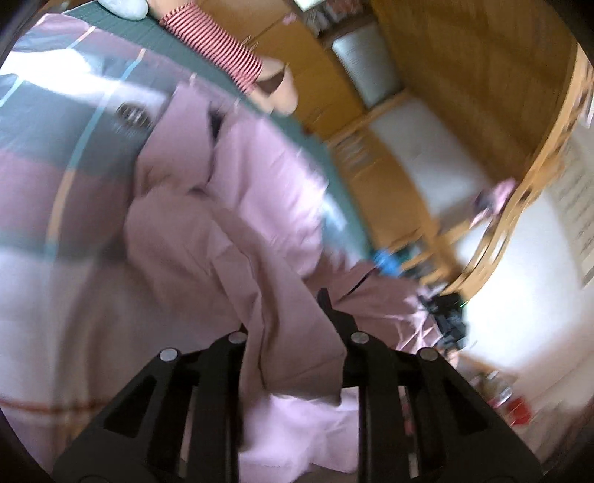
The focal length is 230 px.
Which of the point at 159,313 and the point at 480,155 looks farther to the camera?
the point at 480,155

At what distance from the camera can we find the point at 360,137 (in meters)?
1.631

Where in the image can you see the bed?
[55,178]

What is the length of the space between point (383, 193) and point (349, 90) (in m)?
0.791

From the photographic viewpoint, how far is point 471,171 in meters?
1.131

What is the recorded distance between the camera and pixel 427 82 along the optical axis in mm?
1053

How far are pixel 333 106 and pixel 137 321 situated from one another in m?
1.723

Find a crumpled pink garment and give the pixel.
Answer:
(237, 207)

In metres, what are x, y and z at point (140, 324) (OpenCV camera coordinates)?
(-0.157, 0.088, 0.177)

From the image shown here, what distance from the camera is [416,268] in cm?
122.1

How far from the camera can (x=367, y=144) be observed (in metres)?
1.589

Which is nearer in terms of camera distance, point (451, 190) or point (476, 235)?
point (476, 235)

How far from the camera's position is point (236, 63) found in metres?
0.748

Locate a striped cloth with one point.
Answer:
(219,48)

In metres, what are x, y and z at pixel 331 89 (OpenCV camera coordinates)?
(0.237, -1.021, 1.334)

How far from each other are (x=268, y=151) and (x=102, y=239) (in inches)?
11.60

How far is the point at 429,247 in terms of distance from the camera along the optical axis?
3.941ft

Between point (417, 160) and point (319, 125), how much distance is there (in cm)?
78.2

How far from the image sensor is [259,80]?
835 millimetres

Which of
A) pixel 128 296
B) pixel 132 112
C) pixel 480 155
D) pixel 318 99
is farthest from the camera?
pixel 318 99
